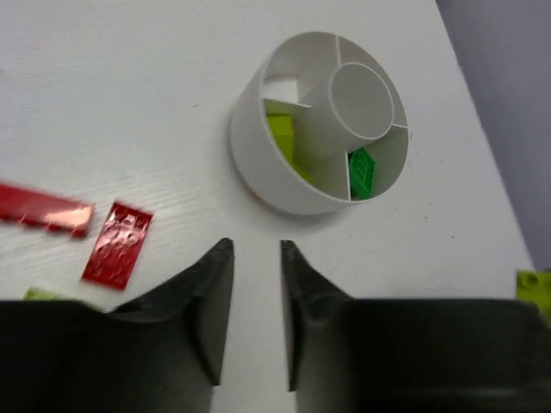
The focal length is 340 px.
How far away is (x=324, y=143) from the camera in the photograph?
267 mm

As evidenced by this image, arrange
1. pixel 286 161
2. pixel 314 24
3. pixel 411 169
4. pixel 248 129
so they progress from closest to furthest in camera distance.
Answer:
pixel 286 161 < pixel 248 129 < pixel 314 24 < pixel 411 169

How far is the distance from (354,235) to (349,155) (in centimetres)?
11.3

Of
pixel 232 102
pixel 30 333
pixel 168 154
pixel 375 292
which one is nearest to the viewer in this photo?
pixel 30 333

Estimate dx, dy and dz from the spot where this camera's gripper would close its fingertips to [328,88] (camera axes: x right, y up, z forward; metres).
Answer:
(0.048, 0.103, 0.091)

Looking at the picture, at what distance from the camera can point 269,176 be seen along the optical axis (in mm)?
269

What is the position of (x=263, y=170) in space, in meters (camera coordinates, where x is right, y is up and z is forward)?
(-0.005, 0.031, 0.268)

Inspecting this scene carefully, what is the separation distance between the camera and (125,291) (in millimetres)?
267

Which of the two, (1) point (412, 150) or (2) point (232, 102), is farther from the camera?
(1) point (412, 150)

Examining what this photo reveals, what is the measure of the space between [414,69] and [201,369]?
512mm

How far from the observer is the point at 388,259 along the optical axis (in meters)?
0.39

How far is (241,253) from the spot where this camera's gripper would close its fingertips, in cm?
16.9

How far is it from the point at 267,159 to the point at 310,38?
0.379 ft

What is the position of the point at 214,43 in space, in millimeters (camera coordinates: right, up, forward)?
(-55, 169, 342)

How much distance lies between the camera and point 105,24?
29.7 cm

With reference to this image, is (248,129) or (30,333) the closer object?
(30,333)

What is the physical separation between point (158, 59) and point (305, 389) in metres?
0.32

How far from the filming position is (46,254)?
24.8 cm

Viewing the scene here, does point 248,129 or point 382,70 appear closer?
point 248,129

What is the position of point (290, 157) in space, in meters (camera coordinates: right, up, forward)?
(0.017, 0.041, 0.261)

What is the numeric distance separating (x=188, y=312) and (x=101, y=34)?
1.020 feet

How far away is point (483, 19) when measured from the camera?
0.54 meters

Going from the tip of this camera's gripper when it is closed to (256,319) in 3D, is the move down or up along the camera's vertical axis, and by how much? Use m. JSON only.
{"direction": "down", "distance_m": 0.084}

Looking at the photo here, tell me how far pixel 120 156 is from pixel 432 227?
375 millimetres

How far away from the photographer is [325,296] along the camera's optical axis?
8.3 cm

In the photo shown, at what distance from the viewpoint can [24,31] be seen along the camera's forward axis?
268mm

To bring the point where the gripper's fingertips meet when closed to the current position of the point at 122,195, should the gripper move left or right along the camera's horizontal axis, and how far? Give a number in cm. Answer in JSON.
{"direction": "left", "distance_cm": 11.6}
